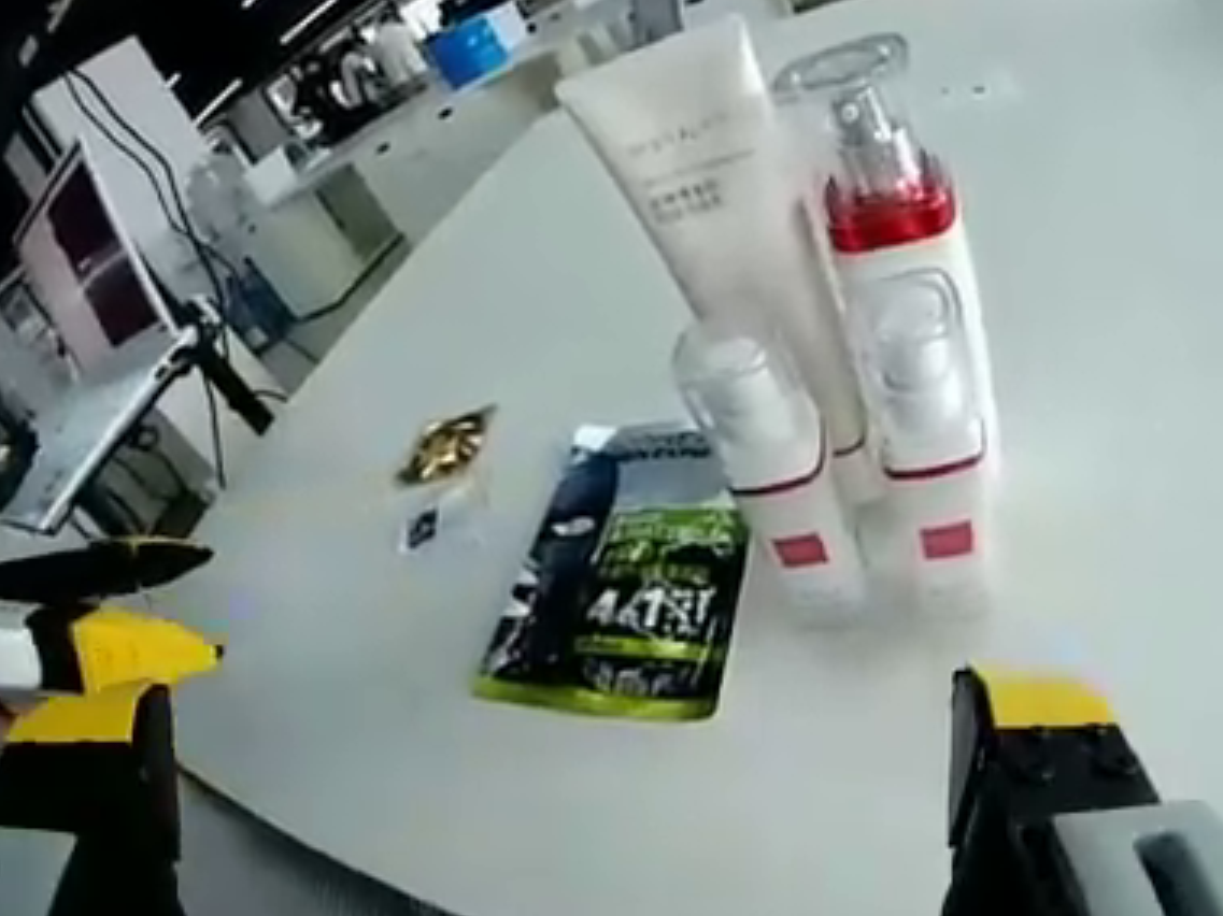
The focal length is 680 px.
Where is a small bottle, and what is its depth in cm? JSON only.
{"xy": [747, 401], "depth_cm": 16.2}
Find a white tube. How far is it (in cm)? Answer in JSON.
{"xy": [676, 114], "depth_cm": 17.8}
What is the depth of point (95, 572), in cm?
26.1
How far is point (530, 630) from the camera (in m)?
0.285
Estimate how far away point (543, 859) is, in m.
0.196
